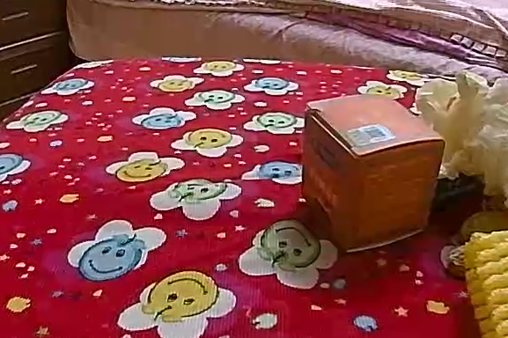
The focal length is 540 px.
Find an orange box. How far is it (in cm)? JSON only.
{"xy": [371, 160], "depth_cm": 19.5}
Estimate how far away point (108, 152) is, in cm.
30.1
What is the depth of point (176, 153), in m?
0.30
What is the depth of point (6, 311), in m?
0.19
